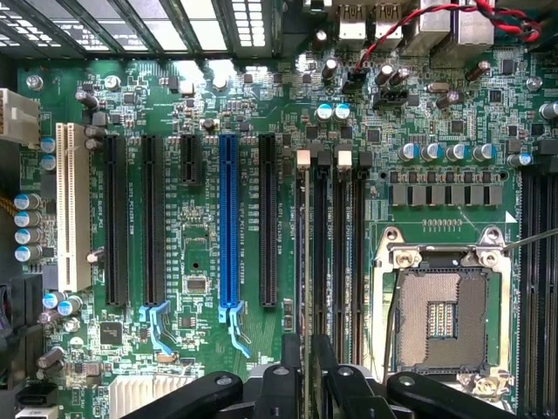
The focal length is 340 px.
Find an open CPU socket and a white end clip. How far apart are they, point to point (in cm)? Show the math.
Open CPU socket: pixel (441, 315), depth ≈ 18.8 cm
White end clip: pixel (303, 159), depth ≈ 16.8 cm
Difference across the image ≈ 11.3 cm
Depth difference = 18.8 - 16.8 = 2.0 cm
Distance = √(difference across the image² + depth difference²) = √(11.3² + 2.0²) = 11.5 cm
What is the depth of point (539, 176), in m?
0.183
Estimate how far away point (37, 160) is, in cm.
18.5
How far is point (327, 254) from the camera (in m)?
0.187
